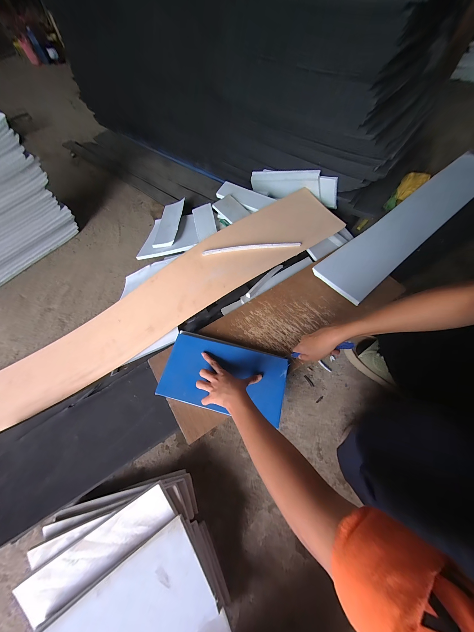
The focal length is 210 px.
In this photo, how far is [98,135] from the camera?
1.281 meters

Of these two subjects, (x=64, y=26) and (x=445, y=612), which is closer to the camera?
(x=445, y=612)

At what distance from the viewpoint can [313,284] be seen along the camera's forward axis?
2.031 ft

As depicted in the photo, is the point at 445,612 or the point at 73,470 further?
the point at 73,470

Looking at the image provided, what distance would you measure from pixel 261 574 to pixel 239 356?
0.416 meters

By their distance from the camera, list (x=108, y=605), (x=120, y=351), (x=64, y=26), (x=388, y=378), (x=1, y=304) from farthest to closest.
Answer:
(x=64, y=26) > (x=1, y=304) > (x=120, y=351) > (x=388, y=378) > (x=108, y=605)

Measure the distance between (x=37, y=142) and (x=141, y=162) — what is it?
82.8cm

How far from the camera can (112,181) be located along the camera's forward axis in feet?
3.396

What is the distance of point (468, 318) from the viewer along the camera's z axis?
300 mm

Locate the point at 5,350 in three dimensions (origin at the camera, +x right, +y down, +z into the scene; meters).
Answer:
(-0.713, 0.105, 0.649)

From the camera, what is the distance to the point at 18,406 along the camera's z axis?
21.43 inches

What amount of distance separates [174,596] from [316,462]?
339mm

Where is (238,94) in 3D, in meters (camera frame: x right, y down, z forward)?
(0.005, -0.701, 0.669)

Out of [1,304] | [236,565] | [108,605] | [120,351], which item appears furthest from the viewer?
[1,304]

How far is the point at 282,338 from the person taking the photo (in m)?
0.557

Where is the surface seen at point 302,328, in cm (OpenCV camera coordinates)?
(17.5, 3.4, 56.6)

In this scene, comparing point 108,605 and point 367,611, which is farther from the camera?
point 108,605

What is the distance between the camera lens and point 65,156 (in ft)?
4.003

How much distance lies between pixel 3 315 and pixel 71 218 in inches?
16.61

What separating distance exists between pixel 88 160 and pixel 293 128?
1.166m

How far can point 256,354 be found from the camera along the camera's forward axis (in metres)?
0.509

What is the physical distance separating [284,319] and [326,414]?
26.3cm

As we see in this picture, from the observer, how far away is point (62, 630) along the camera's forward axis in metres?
0.316
